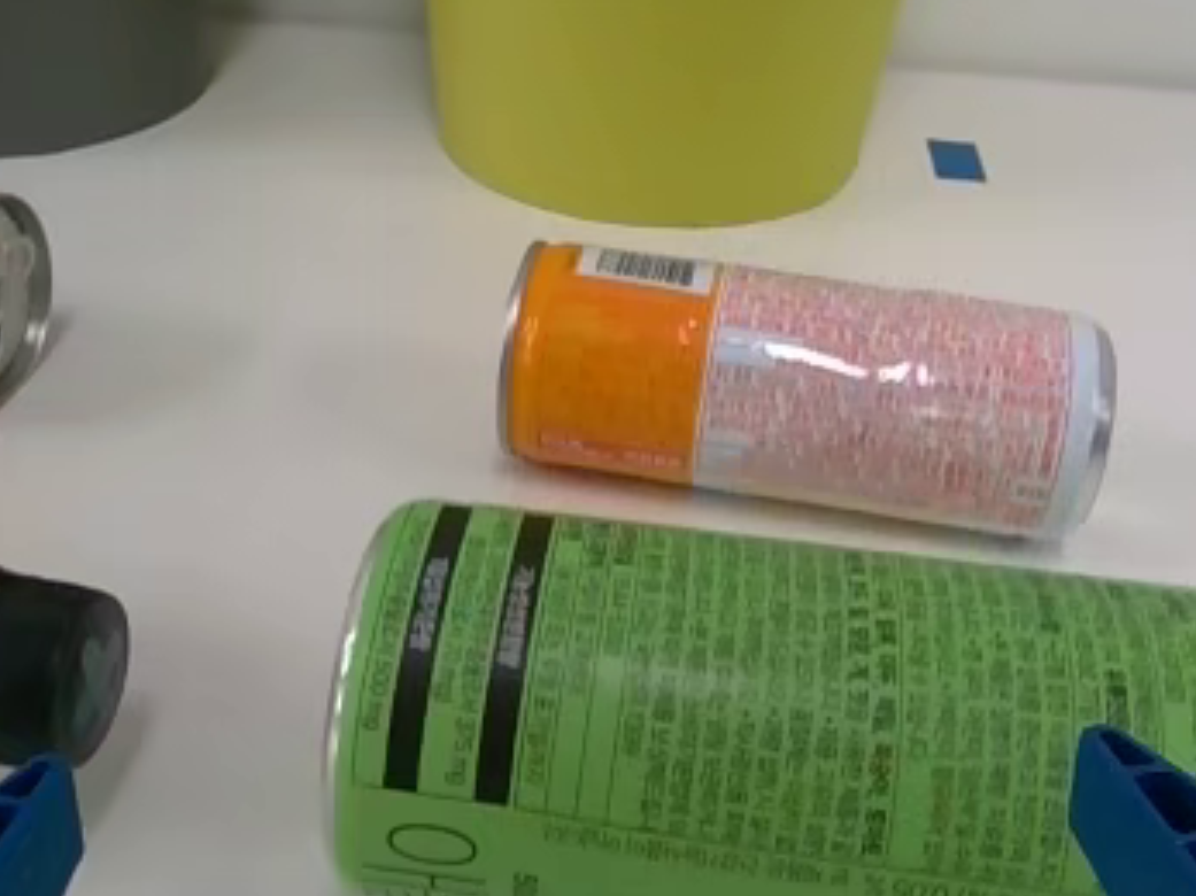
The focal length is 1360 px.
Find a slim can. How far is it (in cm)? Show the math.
Location: (970, 411)
Edge pixels: (503, 341), (1106, 433)
Apparent size = √((1106 - 503)² + (433 - 341)²) = 610 px
Physical size ≈ 13.1 cm
Distance from the camera = focal length · physical size / apparent size = 1360 · 13.1 / 610 = 29.2 cm
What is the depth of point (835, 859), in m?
0.19
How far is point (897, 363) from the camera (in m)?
0.29
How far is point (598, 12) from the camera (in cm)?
40.7
